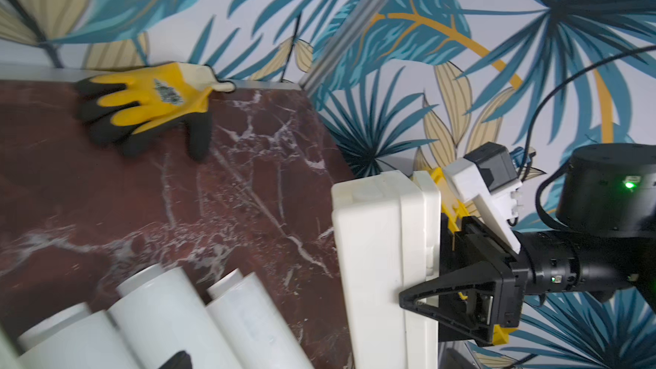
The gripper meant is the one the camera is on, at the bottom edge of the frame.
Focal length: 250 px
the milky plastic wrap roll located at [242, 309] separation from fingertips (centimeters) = 20.1
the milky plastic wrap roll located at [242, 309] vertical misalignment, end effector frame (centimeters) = down by 12.0
